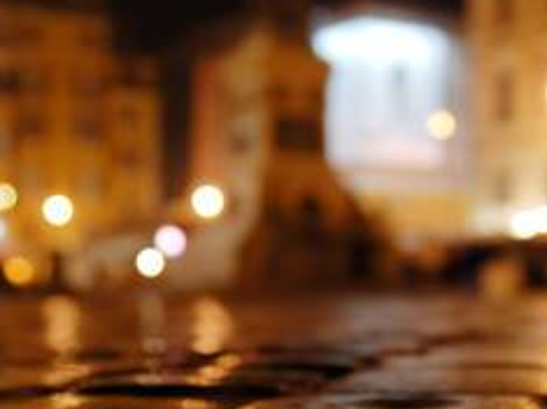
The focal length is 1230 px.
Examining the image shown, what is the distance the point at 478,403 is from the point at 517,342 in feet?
8.47

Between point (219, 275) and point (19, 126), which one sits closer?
point (219, 275)

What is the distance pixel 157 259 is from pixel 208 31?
29525mm

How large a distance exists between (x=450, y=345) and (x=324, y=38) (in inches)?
1635

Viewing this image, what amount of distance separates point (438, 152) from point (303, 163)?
2442 cm

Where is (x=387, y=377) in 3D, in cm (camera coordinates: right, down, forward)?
(30, 45, 320)

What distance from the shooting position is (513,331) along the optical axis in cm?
592

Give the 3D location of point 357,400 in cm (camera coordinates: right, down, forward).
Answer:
(17, 41, 252)

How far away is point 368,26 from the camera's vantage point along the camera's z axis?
45.1 m

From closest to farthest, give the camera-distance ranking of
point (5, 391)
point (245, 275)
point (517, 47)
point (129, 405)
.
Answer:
point (129, 405) → point (5, 391) → point (245, 275) → point (517, 47)

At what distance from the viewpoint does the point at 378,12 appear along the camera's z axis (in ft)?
146

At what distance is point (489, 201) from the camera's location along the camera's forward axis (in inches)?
1633

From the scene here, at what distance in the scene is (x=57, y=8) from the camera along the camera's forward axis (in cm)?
5768

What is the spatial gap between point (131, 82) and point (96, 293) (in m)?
34.3

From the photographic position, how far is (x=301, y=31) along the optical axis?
22.6m

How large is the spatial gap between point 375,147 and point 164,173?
16.4m

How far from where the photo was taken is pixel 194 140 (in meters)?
57.4

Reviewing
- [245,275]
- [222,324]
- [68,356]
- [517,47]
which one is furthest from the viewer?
[517,47]

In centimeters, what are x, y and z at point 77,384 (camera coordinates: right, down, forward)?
(-50, 46, 321)

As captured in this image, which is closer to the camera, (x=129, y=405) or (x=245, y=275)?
(x=129, y=405)

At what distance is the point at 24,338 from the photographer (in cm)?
627

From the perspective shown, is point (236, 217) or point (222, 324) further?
point (236, 217)

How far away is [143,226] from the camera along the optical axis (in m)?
30.9
